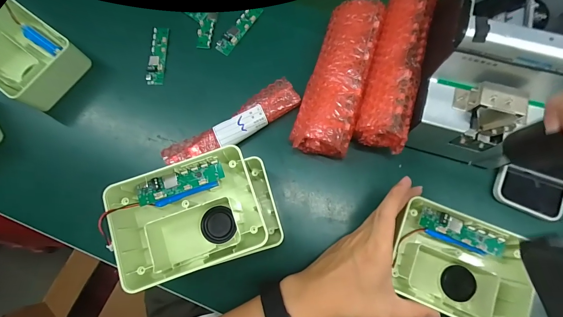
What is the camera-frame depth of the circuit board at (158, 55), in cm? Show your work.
Edge pixels: (160, 27), (153, 85)
Physical size across the view ~ 8.5 cm
Apparent size = sqrt((160 - 153)**2 + (85 - 27)**2) = 58 px
Focal length ~ 280 px
Distance = focal length * physical size / apparent size = 280 * 8.5 / 58 = 41.0 cm
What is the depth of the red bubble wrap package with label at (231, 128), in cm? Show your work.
Edge pixels: (165, 164), (293, 86)
Physical size across the view ~ 20.0 cm
Apparent size = sqrt((293 - 165)**2 + (164 - 86)**2) = 150 px
Distance = focal length * physical size / apparent size = 280 * 20.0 / 150 = 37.3 cm
